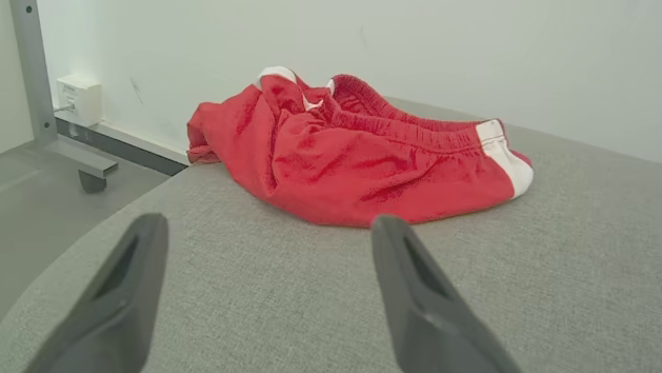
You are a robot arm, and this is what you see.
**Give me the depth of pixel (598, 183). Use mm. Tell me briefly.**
Pixel (598, 183) lies at roughly 432 mm from the camera.

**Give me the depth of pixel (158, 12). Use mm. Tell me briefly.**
Pixel (158, 12) lies at roughly 880 mm from the camera.

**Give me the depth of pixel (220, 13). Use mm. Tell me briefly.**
Pixel (220, 13) lies at roughly 837 mm from the camera.

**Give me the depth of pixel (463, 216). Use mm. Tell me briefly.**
Pixel (463, 216) lies at roughly 367 mm from the camera.

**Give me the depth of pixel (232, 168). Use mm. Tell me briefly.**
Pixel (232, 168) lies at roughly 395 mm from the camera.

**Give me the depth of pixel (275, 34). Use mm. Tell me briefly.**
Pixel (275, 34) lies at roughly 815 mm from the camera.

